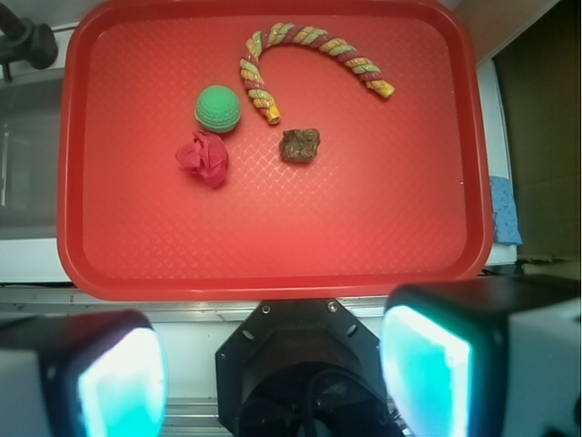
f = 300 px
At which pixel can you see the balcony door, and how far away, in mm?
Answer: no balcony door in this image
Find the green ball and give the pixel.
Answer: (218, 109)
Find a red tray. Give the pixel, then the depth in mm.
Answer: (272, 246), 276 mm
